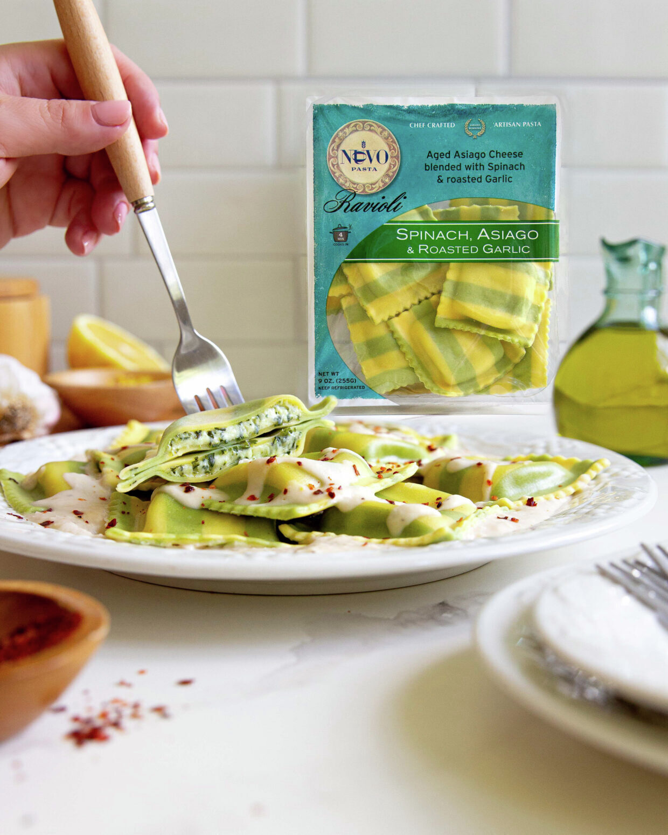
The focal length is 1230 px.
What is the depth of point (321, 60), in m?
0.950
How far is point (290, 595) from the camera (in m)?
0.501
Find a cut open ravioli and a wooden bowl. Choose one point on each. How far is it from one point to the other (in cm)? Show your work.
Cut open ravioli: at (224, 435), depth ≈ 55.1 cm
Wooden bowl: at (116, 395), depth ≈ 81.8 cm
Difference across the image ≈ 9.8 cm
Depth difference = 81.8 - 55.1 = 26.7 cm
Distance = √(difference across the image² + depth difference²) = √(9.8² + 26.7²) = 28.4 cm
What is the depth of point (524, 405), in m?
0.669
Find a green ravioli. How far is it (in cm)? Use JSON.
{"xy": [291, 484], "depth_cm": 51.5}
